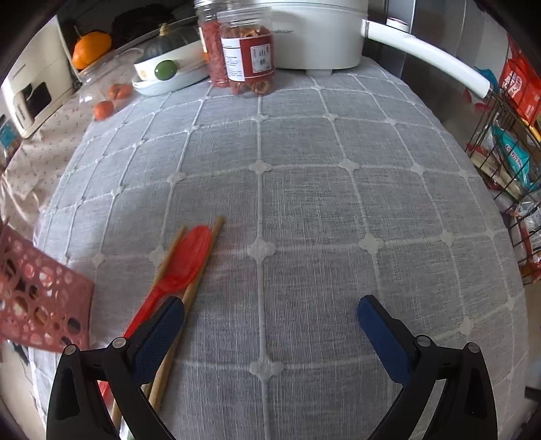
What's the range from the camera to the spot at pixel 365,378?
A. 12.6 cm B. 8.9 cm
B
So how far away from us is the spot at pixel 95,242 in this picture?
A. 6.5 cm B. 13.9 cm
B
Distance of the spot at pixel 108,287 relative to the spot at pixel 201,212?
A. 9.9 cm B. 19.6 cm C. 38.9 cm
A
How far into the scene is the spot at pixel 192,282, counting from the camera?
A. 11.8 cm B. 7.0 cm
A
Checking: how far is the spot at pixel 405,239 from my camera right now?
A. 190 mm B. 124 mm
B
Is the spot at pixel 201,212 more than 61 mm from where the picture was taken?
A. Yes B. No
A
